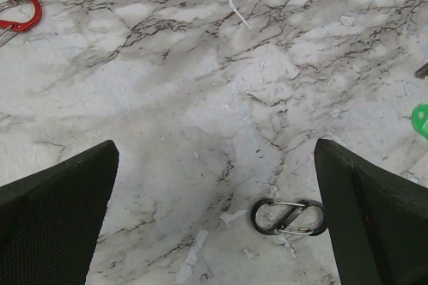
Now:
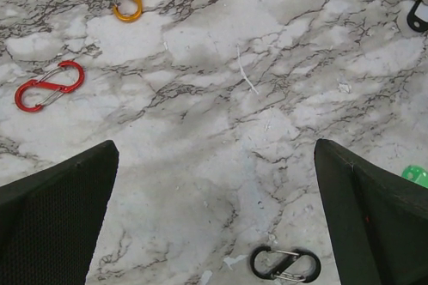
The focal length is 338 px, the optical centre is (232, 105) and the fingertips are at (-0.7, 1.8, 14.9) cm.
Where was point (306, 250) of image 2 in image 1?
[312, 201]
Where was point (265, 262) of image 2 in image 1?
[267, 216]
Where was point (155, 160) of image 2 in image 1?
[134, 108]
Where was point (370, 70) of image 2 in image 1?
[375, 0]
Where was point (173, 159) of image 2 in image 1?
[155, 106]
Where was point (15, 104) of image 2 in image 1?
out of view
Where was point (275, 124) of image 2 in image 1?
[271, 62]
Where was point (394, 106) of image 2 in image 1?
[401, 40]
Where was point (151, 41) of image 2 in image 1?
out of view
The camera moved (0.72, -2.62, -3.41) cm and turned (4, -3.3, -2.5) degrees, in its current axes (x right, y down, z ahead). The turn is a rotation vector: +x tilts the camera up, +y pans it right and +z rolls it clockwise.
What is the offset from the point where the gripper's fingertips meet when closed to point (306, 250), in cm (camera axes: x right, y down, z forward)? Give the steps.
Match in image 1: (312, 201)
Lens distortion: small
Corrected for the turn = (312, 201) rotated by (-4, 3.3, 2.5) degrees = (330, 233)
Shift in x = 330 - 306 = 24 px
Pixels from centre = 330 - 232 = 98 px
Depth = (focal length * move right - pixels from centre * move ahead) / shift = (338 * 0.72 - 98 * (-3.41)) / 24 = (243.36 - (-334.18)) / 24 = 577.54 / 24 = 24.1 cm
Right of the camera = (x - centre x) * depth / focal length = (306 - 232) * 24.1 / 338 = 5.3 cm
Down from the camera = (y - centre y) * depth / focal length = (250 - 105) * 24.1 / 338 = 10.3 cm
From the fingertips = (right, down, depth) - fingertips = (5.3, 10.3, 24.1) - (-0.7, 1.8, 14.9) = (6.0, 8.5, 9.2) cm
Between the fingers? no
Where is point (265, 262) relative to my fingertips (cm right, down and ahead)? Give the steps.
Match in image 1: (267, 216)
Lens distortion: small
Corrected for the turn = (267, 216) rotated by (-4, 3.3, 2.5) degrees = (282, 246)
Shift in x = 282 - 265 = 17 px
Pixels from centre = 282 - 232 = 50 px
Depth = (focal length * move right - pixels from centre * move ahead) / shift = (338 * 0.72 - 50 * (-3.41)) / 17 = (243.36 - (-170.5)) / 17 = 413.86 / 17 = 24.3 cm
Right of the camera = (x - centre x) * depth / focal length = (265 - 232) * 24.3 / 338 = 2.4 cm
Down from the camera = (y - centre y) * depth / focal length = (262 - 105) * 24.3 / 338 = 11.3 cm
From the fingertips = (right, down, depth) - fingertips = (2.4, 11.3, 24.3) - (-0.7, 1.8, 14.9) = (3.1, 9.5, 9.4) cm
Between the fingers? no
